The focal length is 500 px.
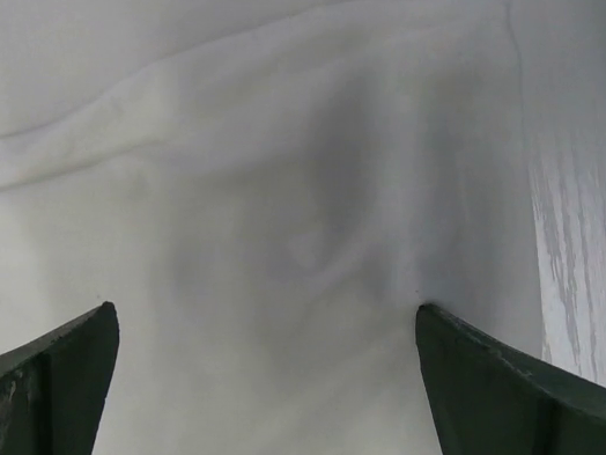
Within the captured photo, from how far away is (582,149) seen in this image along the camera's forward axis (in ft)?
0.455

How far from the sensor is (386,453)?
0.162m

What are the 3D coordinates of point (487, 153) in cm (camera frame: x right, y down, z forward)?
(5.2, -2.1, 14.4)

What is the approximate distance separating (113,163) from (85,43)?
0.040 metres

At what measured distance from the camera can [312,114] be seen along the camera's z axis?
0.152m

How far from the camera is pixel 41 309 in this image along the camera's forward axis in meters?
0.181

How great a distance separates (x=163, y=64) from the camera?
0.521 feet

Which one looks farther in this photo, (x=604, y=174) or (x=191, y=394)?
(x=191, y=394)

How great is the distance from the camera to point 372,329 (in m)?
0.157

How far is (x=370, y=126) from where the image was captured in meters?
0.149

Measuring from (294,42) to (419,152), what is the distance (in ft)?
0.161

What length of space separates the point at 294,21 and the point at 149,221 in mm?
79

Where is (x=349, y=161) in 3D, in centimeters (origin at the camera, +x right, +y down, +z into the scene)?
(1.4, -2.0, 15.1)

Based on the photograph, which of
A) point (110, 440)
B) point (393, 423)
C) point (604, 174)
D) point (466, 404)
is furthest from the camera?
point (110, 440)

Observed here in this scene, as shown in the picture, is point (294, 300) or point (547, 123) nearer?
point (547, 123)

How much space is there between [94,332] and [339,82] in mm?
97

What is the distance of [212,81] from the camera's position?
0.514 feet

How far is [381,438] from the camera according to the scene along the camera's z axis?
0.161 m

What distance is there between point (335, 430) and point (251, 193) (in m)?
0.083

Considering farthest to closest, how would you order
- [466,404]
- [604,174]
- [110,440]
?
[110,440]
[604,174]
[466,404]

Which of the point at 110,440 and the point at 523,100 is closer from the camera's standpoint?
the point at 523,100

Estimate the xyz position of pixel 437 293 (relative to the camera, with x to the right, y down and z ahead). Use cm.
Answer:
(4.0, 2.0, 15.2)

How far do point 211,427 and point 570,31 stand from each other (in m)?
0.165
